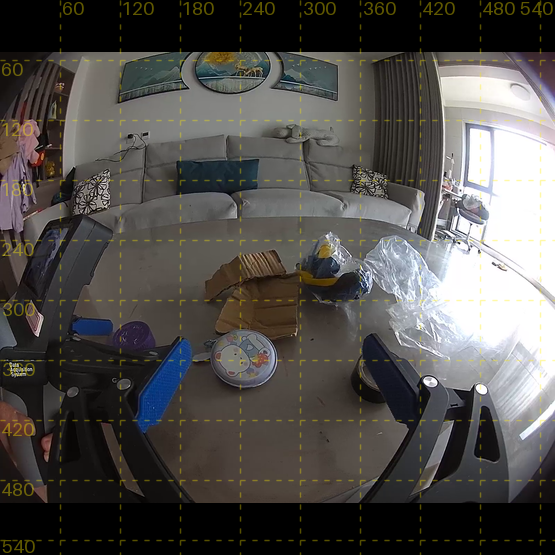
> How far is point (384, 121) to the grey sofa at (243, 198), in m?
Around 2.095m, point to point.
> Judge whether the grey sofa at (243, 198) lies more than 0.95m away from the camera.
Yes.
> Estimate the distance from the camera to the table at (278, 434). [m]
It's about 0.122m away.
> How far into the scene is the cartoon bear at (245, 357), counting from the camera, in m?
Close to 0.166m.
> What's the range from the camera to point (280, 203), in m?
Roughly 1.244m from the viewpoint.
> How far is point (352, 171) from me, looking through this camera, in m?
Roughly 1.850m.
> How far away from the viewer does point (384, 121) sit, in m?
Roughly 1.761m.
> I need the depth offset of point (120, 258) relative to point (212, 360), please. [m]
Something like 0.211m.
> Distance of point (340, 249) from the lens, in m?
Somewhere near 0.259m.
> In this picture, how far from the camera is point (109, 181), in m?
Approximately 1.221m.
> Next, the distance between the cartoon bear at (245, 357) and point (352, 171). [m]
Just about 2.195m.
